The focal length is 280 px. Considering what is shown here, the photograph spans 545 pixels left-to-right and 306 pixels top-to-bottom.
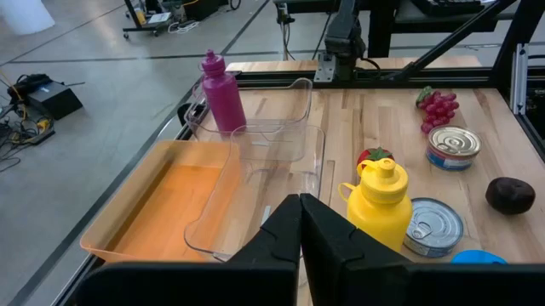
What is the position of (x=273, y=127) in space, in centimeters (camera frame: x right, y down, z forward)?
(-0.3, -6.9, 67.3)

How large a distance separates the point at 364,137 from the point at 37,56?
526.0cm

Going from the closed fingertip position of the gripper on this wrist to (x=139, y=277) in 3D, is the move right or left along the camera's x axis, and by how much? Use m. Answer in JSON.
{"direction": "left", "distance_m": 0.027}

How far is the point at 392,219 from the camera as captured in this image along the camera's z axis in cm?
29.8

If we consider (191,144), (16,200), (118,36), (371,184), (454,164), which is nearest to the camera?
(371,184)

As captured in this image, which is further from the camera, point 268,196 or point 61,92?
point 61,92

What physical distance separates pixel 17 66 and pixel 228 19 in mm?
3052

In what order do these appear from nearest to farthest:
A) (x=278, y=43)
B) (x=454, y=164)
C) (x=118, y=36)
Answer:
(x=454, y=164), (x=278, y=43), (x=118, y=36)

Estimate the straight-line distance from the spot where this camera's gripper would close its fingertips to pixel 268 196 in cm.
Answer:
41.4

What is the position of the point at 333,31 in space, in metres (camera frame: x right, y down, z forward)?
(0.141, -0.299, 0.664)

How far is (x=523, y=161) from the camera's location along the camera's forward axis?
19.34 inches

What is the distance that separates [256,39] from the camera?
3513 mm

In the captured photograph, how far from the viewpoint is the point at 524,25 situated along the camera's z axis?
56.9 centimetres

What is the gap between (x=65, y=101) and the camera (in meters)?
2.708

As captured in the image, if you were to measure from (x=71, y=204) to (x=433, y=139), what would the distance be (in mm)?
2135

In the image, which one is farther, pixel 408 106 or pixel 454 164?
pixel 408 106

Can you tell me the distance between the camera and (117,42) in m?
4.117

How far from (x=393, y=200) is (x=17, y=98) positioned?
3736mm

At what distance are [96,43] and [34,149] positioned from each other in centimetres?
255.1

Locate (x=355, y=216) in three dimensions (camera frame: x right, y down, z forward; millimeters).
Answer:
(92, 70, 316)

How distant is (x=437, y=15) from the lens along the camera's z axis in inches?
34.34

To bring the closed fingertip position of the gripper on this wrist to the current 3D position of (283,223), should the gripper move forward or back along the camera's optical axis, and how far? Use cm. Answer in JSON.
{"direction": "back", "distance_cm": 3.2}

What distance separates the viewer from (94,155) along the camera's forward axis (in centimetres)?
219.2

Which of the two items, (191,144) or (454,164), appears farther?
(191,144)

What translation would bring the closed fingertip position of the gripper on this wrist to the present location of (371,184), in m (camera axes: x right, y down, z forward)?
(0.089, 0.011, 0.173)

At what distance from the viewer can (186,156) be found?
1.960ft

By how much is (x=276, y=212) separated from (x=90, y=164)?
2468 mm
